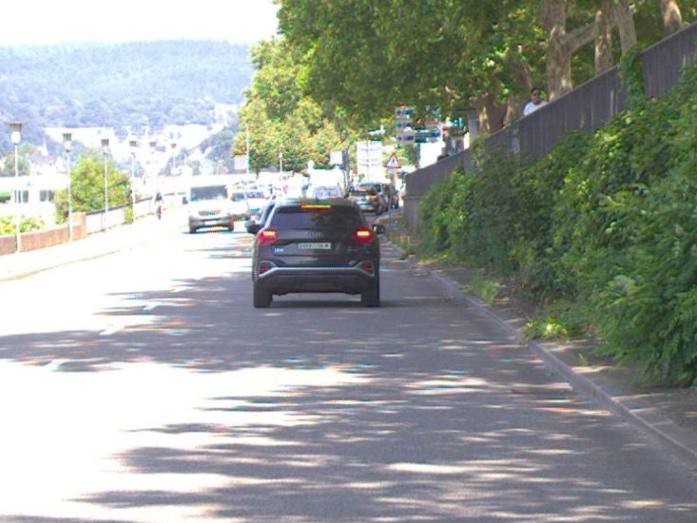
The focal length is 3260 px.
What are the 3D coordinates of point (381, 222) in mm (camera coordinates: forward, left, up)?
(44487, -459, 536)

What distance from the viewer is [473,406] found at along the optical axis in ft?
66.9

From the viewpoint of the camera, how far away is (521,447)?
17078 mm

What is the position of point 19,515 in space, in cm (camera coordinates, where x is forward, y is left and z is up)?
(1370, 138, -106)

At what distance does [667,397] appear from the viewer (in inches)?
801

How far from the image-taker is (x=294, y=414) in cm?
1969

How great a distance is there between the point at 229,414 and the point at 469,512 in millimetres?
6242

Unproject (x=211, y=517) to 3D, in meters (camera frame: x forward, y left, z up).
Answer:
(13.61, 0.57, -1.06)

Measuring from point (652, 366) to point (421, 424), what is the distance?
4.28 meters

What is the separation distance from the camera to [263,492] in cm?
1468

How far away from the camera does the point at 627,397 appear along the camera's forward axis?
21.3 m

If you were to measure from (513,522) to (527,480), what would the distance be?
186 centimetres

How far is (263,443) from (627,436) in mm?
1996

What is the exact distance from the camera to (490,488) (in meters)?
14.9

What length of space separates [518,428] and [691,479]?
10.3ft

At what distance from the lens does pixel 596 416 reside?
63.8 ft

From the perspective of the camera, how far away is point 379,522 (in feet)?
43.7
